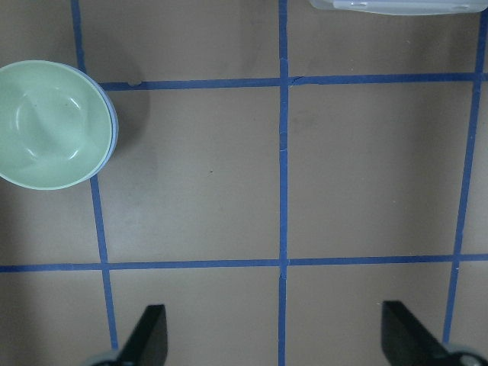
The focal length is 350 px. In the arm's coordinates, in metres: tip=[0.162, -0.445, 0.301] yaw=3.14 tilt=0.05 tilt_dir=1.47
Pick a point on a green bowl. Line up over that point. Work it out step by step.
Green bowl: at (48, 123)
Going straight down, the gripper lands at: (256, 189)
Offset right in the image ≈ -0.249 m
Offset up in the image ≈ 0.091 m
Image right, in the arm's axes = (cos(yaw), sin(yaw)) = (cos(3.14), sin(3.14)) = (-1.000, 0.002)
Image up, in the arm's axes = (-sin(yaw), cos(yaw)) = (-0.002, -1.000)
Move = offset right · image right + offset up · image up = -0.249 · (-1.000, 0.002) + 0.091 · (-0.002, -1.000) = (0.249, -0.091) m
New position = tip + move = (0.162, -0.445) + (0.249, -0.091) = (0.411, -0.536) m
Distance to move = √(0.249² + (-0.091)²) = 0.265 m
Lined up before the move (within 0.02 m)? 0.265 ≥ 0.02, so no
